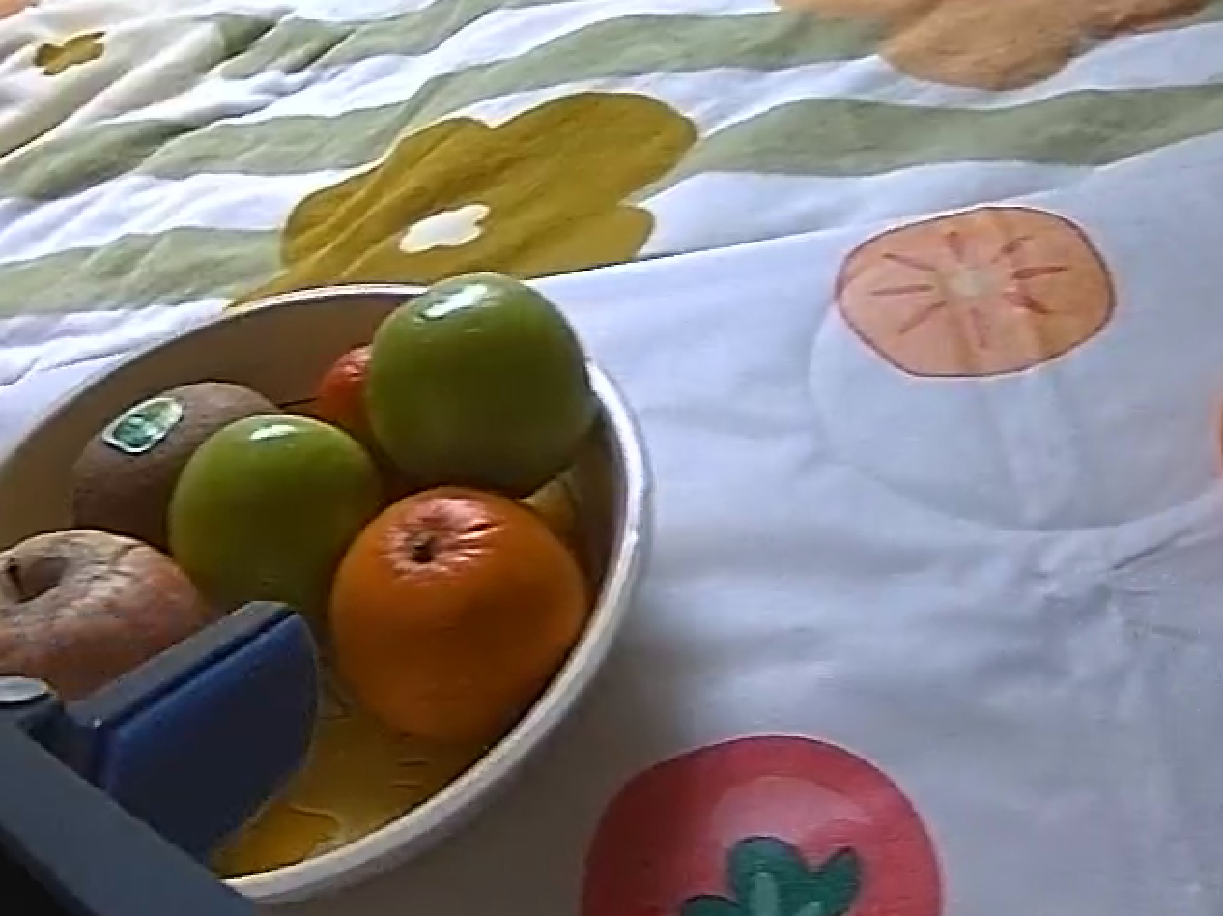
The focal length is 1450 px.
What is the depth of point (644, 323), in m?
0.42
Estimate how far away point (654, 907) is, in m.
0.28
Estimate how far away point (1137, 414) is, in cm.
37.0
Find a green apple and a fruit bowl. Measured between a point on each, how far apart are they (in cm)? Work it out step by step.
Green apple: at (482, 391), depth ≈ 32.3 cm
Fruit bowl: at (352, 783), depth ≈ 29.9 cm
Difference in the image plane ≈ 9.1 cm
Depth difference = 32.3 - 29.9 = 2.4 cm
Distance = √(difference in the image plane² + depth difference²) = √(9.1² + 2.4²) = 9.4 cm
